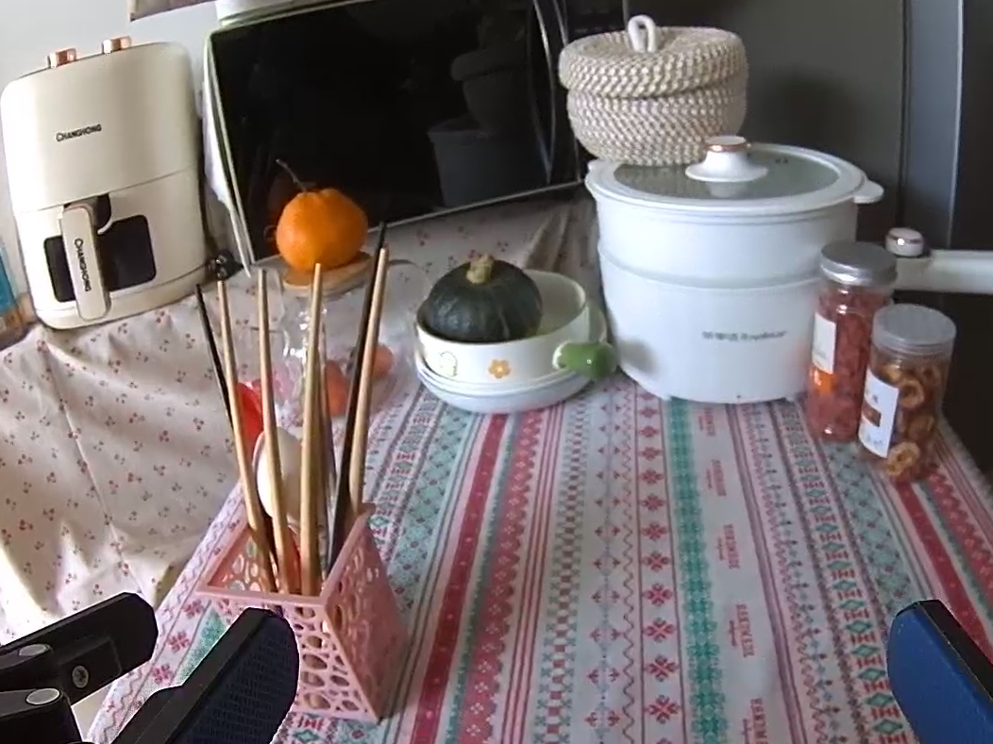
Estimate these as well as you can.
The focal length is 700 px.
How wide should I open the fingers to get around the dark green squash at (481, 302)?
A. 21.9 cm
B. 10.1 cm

B

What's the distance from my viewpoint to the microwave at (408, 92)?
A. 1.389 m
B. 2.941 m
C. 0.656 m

C

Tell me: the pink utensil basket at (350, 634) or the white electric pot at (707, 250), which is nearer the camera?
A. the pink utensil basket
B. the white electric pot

A

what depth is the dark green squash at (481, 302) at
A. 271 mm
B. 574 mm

B

